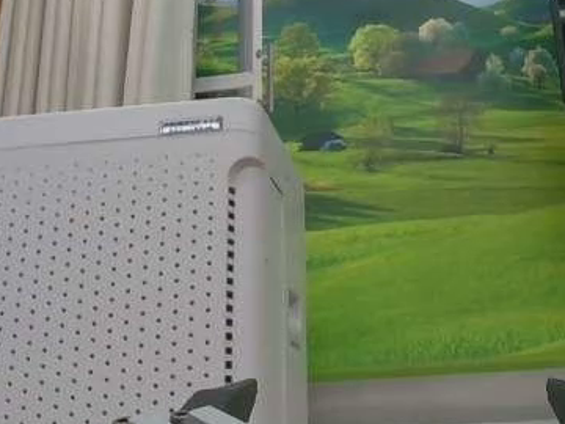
- Which object has the greater depth, the spot at column 421, row 44 or the spot at column 512, row 333? Use a full sentence.
- Between the spot at column 421, row 44 and the spot at column 512, row 333, the one lying at greater depth is the spot at column 421, row 44.
- Tell me how far into the scene the spot at column 305, row 171 sits, measured from the camera. Use m. Use a full sentence.
- The depth of the spot at column 305, row 171 is 1.21 metres.
- Along the optical axis, what's the offset from the spot at column 501, row 137 to the spot at column 237, row 32 in m? Use a full sentence.
- The front-to-back separation from the spot at column 501, row 137 back to the spot at column 237, row 32 is 0.21 metres.
- Please report the distance between the lens and the spot at column 407, row 46. Use m. Use a full sentence.
- In camera coordinates, the spot at column 407, row 46 has a depth of 1.25 metres.
- The spot at column 286, row 30 closer than 1 metre to the lens?
- no
